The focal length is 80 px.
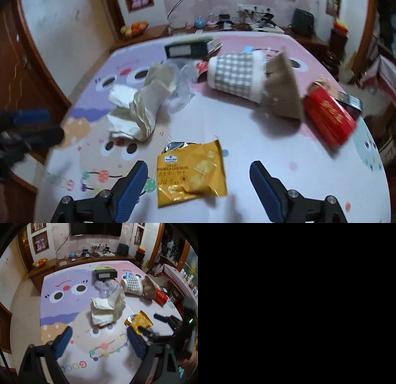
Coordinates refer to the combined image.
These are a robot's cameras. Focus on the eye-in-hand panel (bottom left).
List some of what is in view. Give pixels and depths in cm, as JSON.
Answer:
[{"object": "dark green box", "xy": [105, 273], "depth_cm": 28.2}, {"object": "crumpled paper bags", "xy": [106, 308], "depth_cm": 20.5}]

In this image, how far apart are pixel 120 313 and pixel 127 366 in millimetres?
157

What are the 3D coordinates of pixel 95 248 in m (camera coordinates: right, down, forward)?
(-0.056, -1.229, 1.261)

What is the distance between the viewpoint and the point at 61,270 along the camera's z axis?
0.385 metres

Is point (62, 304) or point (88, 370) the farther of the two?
point (62, 304)

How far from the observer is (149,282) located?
9.78 inches

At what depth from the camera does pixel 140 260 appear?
1470 mm

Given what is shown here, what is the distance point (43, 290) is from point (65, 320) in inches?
8.46

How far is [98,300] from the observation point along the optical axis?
0.206 m

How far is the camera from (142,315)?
222mm

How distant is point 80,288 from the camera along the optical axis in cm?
30.4

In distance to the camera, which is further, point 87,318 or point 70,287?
point 70,287

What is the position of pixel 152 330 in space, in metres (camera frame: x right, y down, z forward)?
(0.194, 0.084, 0.217)

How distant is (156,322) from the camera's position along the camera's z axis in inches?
9.20

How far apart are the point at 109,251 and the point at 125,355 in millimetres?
1640

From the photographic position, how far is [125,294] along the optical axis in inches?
11.76

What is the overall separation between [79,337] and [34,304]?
4.500 feet
